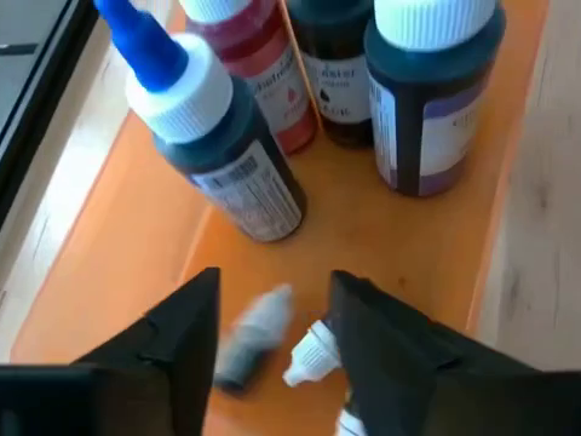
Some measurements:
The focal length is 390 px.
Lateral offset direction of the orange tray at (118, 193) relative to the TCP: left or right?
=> left
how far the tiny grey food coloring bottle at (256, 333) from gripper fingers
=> around 5.2 centimetres
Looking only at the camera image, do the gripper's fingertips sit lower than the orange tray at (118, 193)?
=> yes
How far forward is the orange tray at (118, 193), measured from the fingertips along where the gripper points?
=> around 12.1 centimetres
